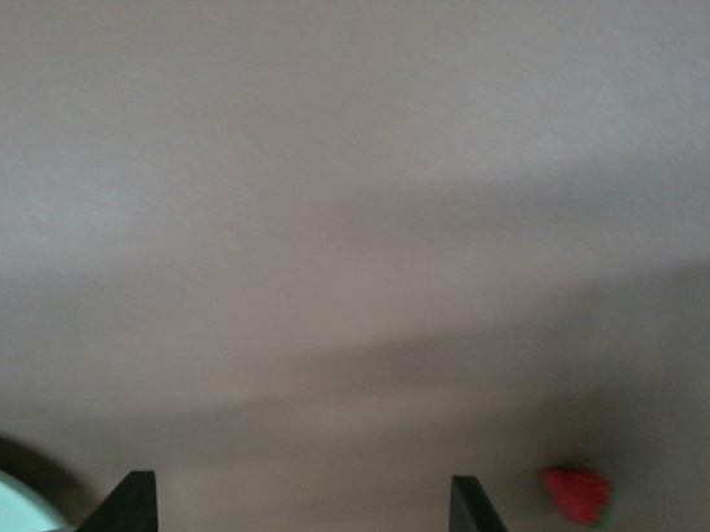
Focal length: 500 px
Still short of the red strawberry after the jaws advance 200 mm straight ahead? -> no
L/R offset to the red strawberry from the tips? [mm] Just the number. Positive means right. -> 144
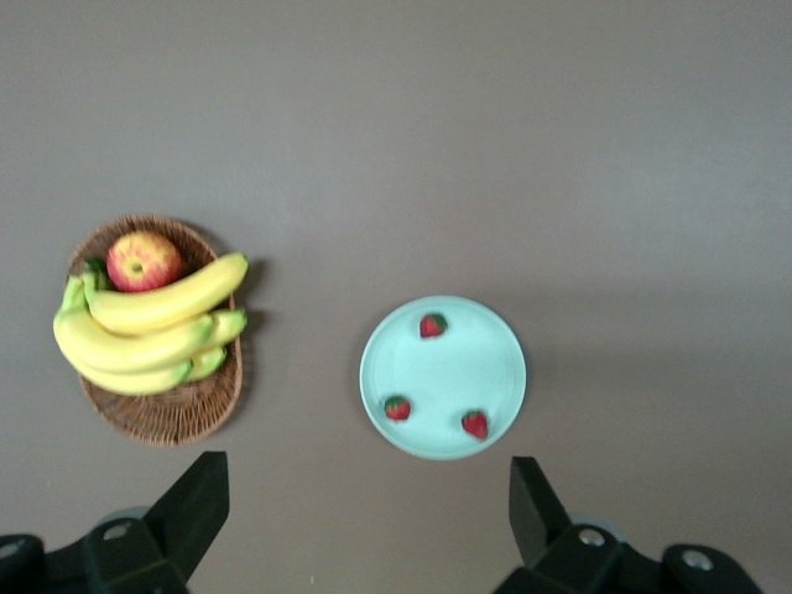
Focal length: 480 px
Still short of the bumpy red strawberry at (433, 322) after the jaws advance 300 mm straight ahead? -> yes
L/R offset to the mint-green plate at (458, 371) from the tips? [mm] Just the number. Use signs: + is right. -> 82
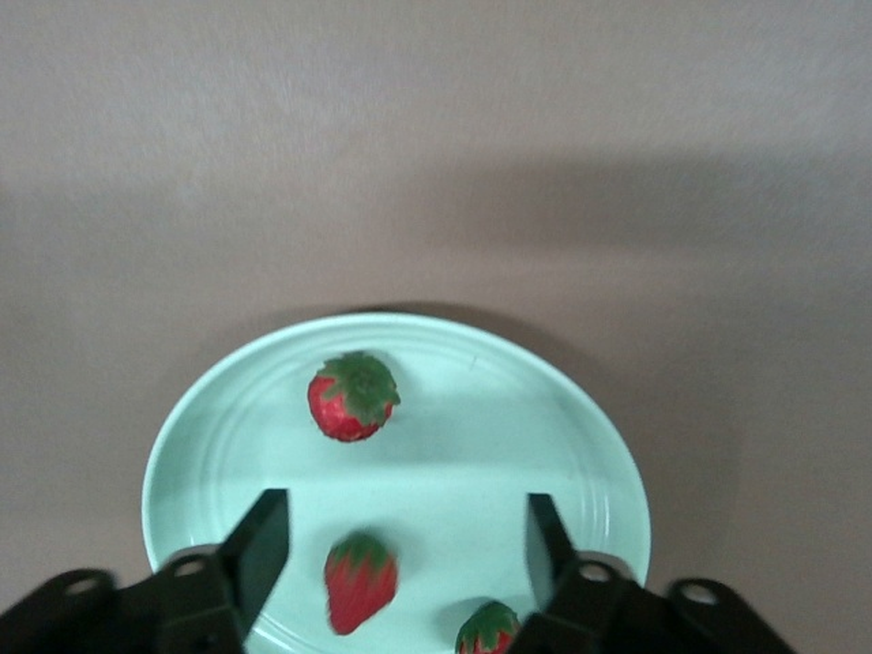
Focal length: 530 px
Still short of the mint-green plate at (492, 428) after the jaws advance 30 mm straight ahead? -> yes
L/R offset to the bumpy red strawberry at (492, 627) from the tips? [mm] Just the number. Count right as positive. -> 33
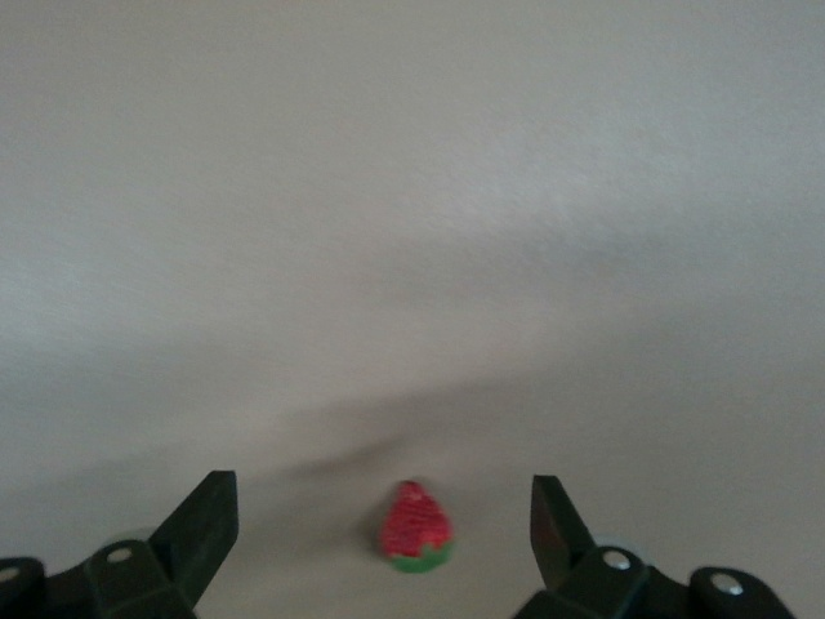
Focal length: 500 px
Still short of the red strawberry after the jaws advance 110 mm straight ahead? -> no
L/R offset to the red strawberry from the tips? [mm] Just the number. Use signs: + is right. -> 10
